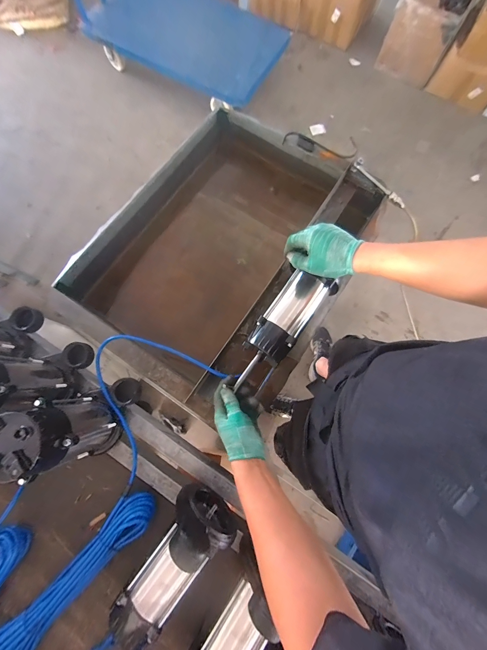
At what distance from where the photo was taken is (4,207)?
5.024 feet

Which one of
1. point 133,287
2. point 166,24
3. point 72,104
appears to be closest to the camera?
point 133,287

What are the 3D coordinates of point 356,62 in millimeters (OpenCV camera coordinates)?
(727, -1692, 1721)

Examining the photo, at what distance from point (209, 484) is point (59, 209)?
1.729 m

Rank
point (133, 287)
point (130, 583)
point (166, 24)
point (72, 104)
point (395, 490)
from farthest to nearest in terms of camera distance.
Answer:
point (72, 104) → point (166, 24) → point (133, 287) → point (130, 583) → point (395, 490)

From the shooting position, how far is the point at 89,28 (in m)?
1.569

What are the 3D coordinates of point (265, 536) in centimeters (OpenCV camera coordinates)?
(2.9, 28.6, 36.0)

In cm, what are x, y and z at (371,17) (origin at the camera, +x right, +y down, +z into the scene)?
(79.5, -191.2, 166.2)

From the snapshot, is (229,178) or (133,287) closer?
(133,287)

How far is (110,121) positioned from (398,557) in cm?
219.1

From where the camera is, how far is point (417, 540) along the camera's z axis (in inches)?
7.49

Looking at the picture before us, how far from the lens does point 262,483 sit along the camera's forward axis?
413 mm

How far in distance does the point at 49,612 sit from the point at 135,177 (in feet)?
5.902

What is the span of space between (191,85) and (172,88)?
266 mm

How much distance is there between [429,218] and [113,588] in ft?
6.828

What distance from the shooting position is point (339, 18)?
65.83 inches

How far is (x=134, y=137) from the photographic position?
1.625 metres

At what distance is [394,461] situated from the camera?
0.248 m

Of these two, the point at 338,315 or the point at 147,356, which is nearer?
the point at 147,356

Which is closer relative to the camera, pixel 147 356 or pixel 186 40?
pixel 147 356

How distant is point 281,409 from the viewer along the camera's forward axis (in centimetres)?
126.3

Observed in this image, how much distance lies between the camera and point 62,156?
1.594 meters

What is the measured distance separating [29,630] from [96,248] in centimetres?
76.4
